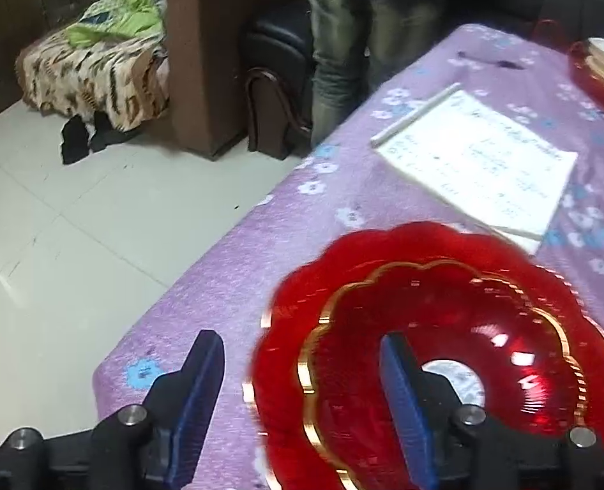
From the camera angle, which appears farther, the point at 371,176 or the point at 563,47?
the point at 563,47

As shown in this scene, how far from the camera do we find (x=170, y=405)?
0.082 m

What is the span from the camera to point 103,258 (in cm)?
122.7

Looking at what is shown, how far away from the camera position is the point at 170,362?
0.212m

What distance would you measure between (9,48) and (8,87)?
290 mm

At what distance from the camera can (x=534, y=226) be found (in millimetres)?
290

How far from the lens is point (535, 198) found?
313 mm

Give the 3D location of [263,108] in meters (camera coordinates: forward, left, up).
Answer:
(1.420, 0.146, 0.514)

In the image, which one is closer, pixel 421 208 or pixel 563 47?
pixel 421 208

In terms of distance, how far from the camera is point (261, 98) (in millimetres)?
1395

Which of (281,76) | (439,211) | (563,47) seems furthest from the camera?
(281,76)

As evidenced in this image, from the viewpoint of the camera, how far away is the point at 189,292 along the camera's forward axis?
24.5 cm

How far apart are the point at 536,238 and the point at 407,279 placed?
0.510ft

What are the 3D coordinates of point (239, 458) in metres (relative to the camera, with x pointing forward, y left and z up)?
(0.178, 0.032, -0.109)

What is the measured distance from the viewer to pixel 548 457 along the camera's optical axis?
0.064 m

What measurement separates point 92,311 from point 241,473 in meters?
1.119

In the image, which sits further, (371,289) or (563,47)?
(563,47)

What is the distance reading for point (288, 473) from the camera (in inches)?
5.15

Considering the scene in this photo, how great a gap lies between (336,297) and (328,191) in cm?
13.8

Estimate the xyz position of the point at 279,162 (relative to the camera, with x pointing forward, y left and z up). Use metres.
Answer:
(1.540, 0.088, 0.328)

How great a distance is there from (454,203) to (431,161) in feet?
0.172

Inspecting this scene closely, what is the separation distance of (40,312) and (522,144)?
1359mm

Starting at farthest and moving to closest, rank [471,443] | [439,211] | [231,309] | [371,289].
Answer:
[439,211]
[231,309]
[371,289]
[471,443]
